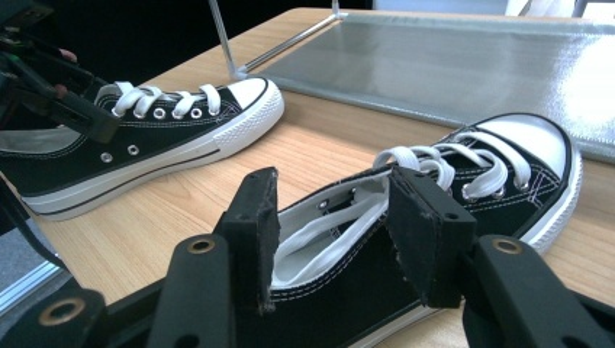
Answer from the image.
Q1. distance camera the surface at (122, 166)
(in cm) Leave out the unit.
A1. 27.9

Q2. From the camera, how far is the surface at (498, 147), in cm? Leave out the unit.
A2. 17.8

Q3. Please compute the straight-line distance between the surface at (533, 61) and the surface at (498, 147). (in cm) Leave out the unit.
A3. 24.5

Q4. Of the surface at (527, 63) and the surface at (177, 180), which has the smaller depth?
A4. surface at (177, 180)

